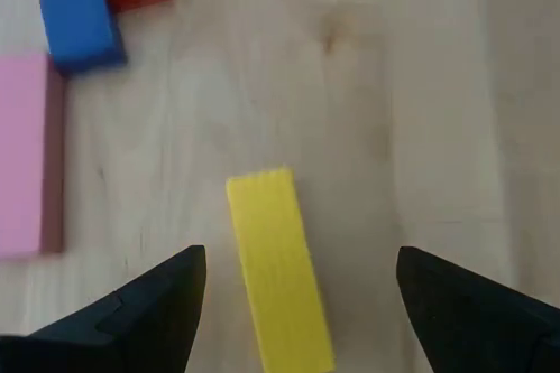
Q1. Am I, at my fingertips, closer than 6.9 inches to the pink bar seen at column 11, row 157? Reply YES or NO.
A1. YES.

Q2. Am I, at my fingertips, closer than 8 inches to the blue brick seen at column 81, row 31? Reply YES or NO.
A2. YES.

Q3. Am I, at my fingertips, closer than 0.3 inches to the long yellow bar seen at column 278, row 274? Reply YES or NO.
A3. NO.

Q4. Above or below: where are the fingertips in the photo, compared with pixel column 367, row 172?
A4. Below.

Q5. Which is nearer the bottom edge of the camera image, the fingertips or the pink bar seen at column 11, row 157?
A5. The fingertips.

